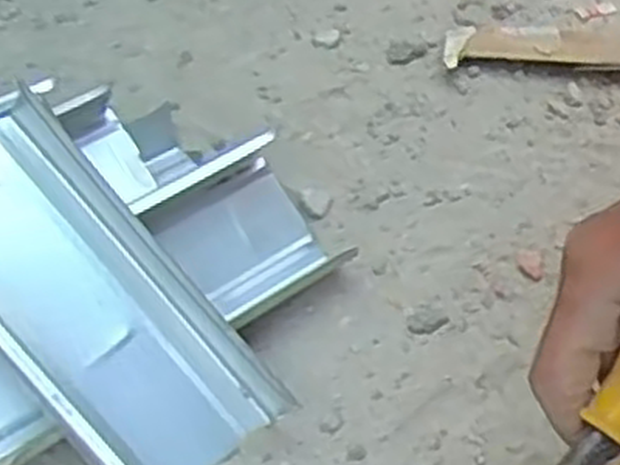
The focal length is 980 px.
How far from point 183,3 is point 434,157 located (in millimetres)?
237

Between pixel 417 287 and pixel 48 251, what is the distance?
189 millimetres

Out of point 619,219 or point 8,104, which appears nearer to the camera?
point 619,219

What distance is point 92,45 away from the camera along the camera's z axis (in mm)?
676

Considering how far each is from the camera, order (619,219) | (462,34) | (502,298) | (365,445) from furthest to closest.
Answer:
(462,34), (502,298), (365,445), (619,219)

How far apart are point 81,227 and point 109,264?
0.021 metres

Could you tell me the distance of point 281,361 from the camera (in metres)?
0.484

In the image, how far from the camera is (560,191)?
0.563m

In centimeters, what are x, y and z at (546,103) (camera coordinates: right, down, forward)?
(15.1, -8.2, 61.2)

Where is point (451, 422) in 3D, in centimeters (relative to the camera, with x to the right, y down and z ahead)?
(6.6, 8.8, 45.6)

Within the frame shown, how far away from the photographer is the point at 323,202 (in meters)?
0.556

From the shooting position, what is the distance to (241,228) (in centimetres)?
51.7

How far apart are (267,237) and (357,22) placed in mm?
226

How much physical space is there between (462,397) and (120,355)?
6.26 inches

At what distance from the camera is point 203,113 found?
2.028 feet

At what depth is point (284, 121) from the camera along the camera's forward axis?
61.0 cm

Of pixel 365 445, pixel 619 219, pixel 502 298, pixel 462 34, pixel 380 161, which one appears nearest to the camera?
pixel 619 219

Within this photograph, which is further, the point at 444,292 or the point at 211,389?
the point at 444,292

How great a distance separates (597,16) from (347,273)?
11.79 inches

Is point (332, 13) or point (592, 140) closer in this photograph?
point (592, 140)

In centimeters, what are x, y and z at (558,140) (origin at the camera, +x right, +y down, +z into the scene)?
(15.3, -5.7, 59.2)

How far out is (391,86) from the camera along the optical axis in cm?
62.7

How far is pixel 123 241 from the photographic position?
45.4cm
